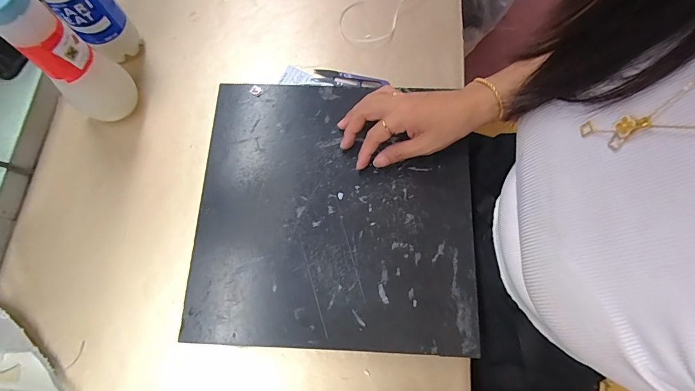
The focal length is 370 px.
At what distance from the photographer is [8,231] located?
1.394 feet

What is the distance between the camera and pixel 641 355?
19.9 centimetres

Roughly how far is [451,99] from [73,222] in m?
0.46

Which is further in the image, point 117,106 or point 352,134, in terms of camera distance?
point 117,106

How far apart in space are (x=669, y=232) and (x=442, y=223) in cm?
22.8

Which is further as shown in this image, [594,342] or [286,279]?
[286,279]

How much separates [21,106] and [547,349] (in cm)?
65.8

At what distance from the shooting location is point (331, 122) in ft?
1.44

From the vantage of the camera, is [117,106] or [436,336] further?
[117,106]

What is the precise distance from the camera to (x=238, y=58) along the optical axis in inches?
19.26

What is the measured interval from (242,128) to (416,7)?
11.67 inches

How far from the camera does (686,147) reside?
0.597ft

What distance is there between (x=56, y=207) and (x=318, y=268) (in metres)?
0.33

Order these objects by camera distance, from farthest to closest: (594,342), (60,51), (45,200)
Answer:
(45,200) > (60,51) > (594,342)

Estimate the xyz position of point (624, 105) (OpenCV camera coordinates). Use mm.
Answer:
(161, -52, 213)

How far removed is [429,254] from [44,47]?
43.0 centimetres

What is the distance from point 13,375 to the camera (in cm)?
35.4

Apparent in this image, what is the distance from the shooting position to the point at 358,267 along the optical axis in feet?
1.28

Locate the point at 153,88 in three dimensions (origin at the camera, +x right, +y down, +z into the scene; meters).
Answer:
(-0.253, -0.140, 0.479)

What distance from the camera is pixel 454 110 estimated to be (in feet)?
1.22

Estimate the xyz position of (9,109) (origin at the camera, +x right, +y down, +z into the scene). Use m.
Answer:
(-0.405, -0.104, 0.442)

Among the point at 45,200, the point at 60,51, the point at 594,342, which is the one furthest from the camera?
the point at 45,200

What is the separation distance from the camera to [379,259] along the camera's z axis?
392 mm
